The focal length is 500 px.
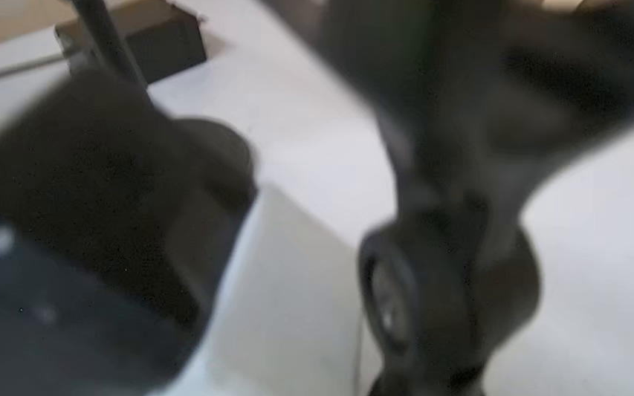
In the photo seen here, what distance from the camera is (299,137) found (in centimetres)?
41.6

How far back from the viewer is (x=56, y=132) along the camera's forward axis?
2.46 inches

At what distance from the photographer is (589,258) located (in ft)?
0.947

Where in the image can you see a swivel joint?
(407, 294)

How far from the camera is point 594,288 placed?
27.2cm

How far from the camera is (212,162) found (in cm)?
7.4

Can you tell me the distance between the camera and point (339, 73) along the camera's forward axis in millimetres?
52

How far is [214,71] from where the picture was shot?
0.516 m
